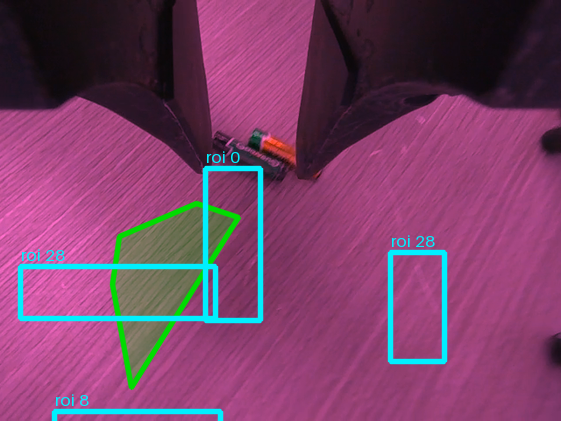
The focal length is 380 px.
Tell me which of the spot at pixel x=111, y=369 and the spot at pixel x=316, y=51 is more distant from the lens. spot at pixel x=111, y=369
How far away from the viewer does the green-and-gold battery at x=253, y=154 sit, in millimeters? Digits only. 202
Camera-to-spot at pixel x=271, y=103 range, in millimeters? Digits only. 218
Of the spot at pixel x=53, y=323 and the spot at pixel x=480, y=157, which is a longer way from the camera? spot at pixel x=480, y=157
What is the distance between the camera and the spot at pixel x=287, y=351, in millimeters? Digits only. 186
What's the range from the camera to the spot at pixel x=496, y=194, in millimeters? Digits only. 243
